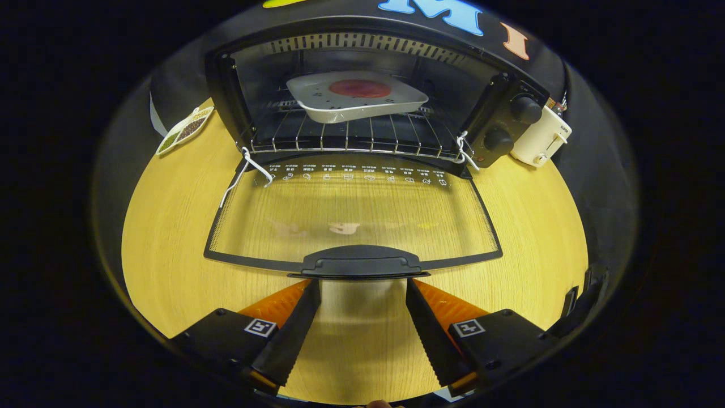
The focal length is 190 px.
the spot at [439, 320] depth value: 82 mm
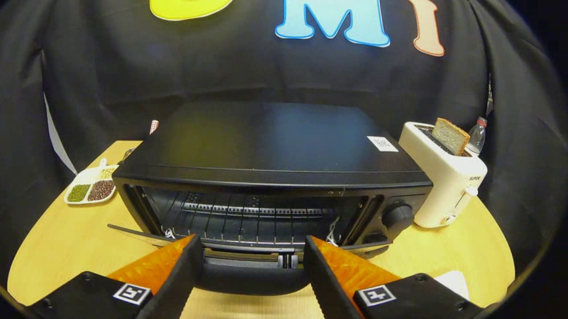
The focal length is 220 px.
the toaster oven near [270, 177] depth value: 185 mm
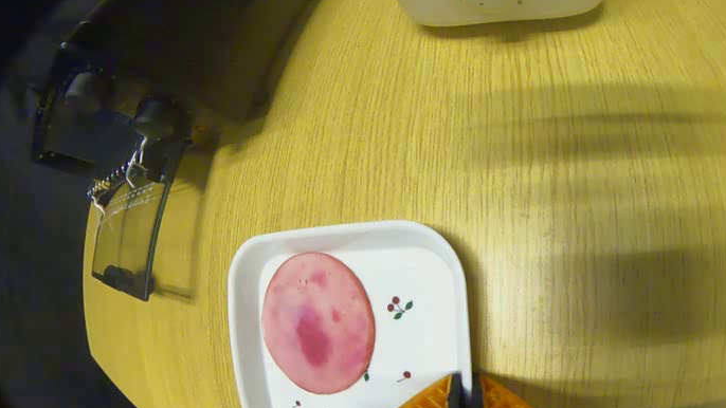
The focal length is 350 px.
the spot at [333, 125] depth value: 230 mm
